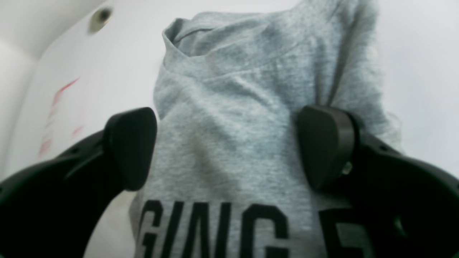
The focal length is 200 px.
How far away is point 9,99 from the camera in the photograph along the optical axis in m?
0.36

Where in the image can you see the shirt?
[230,142]

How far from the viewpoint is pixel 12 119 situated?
1.140ft
